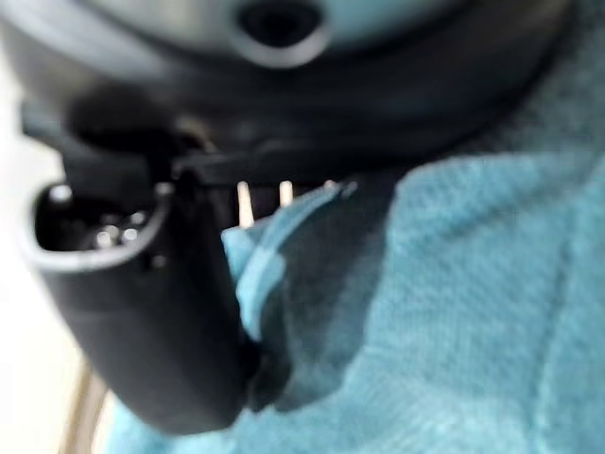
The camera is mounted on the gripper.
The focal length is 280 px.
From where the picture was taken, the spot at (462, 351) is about 6 cm away.
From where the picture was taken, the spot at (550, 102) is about 6 cm away.
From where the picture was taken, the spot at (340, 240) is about 7 cm away.
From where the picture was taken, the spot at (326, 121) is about 6 cm away.
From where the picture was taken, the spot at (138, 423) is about 10 cm away.
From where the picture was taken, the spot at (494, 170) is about 6 cm away.
